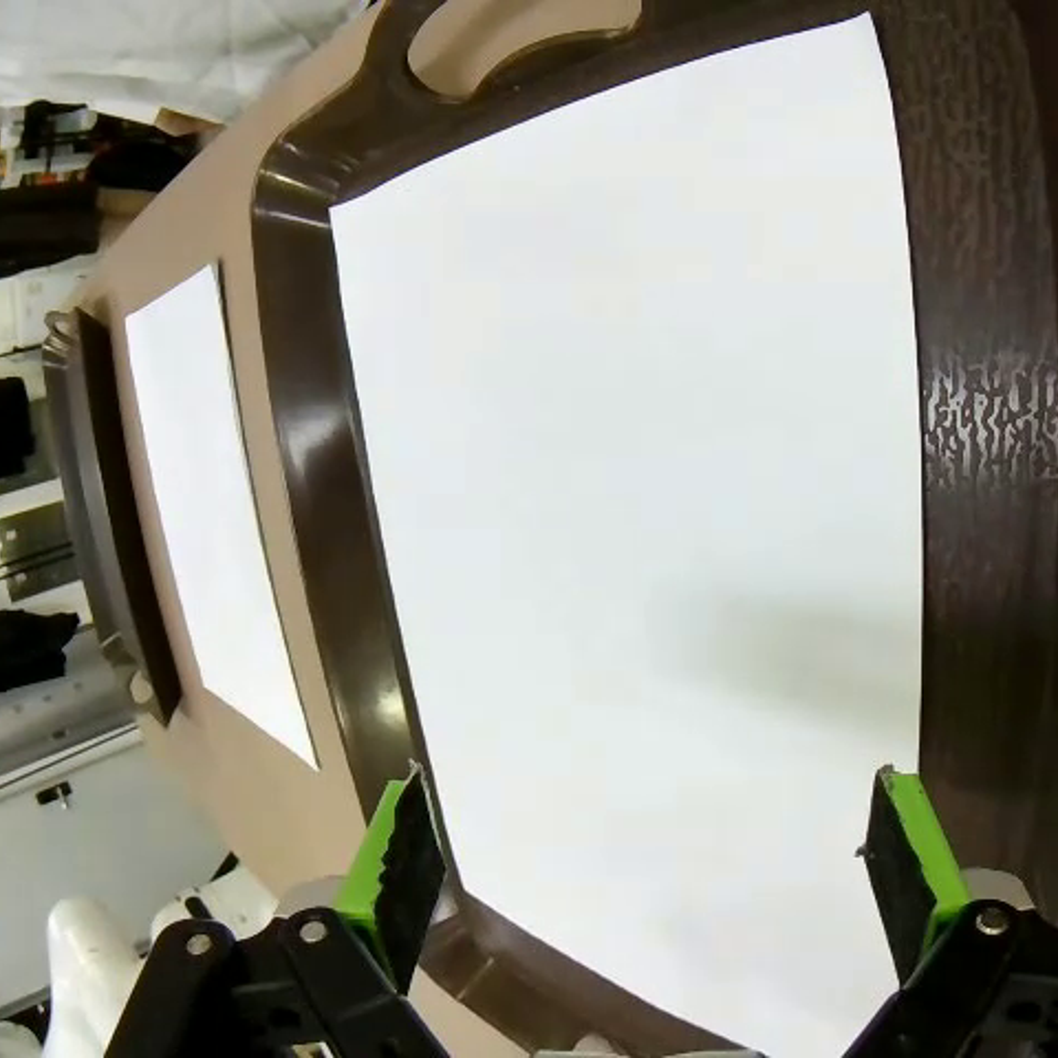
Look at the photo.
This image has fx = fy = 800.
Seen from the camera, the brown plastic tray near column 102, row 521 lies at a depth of 695 mm.
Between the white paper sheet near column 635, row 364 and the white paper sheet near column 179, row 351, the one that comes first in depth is the white paper sheet near column 635, row 364.
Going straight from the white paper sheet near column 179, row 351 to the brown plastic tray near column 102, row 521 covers 399 mm.
